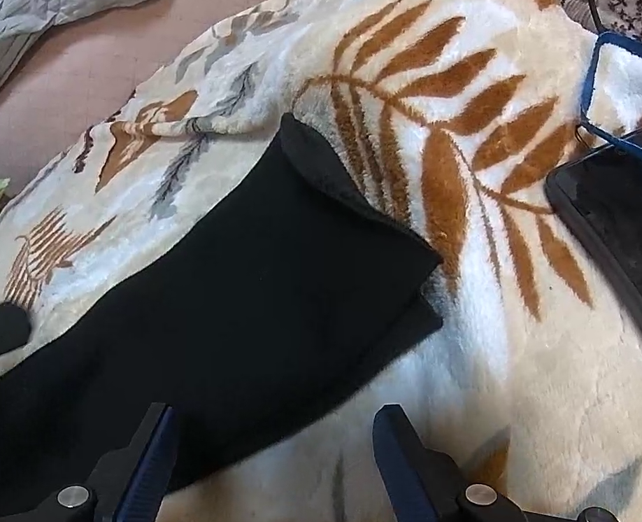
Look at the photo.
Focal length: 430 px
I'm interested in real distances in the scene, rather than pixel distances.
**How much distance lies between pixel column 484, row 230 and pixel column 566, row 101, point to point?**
79mm

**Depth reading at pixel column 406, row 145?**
142mm

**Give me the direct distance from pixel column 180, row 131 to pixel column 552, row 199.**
283mm

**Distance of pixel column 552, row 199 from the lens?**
140mm

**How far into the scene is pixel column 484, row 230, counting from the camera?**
126mm

